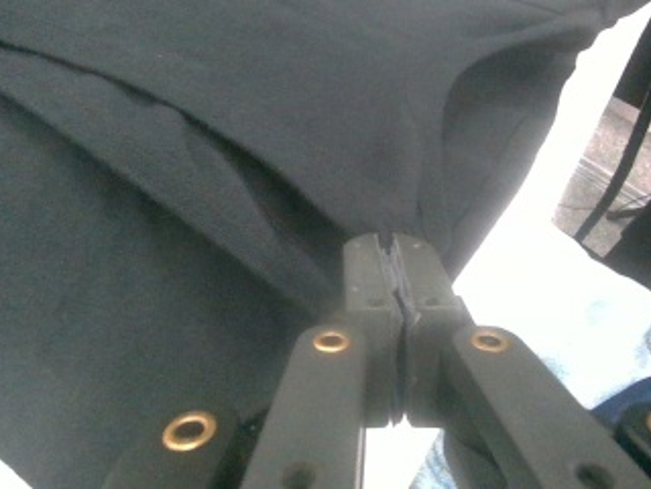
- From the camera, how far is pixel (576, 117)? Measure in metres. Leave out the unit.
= 0.244
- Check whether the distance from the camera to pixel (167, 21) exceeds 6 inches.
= Yes.
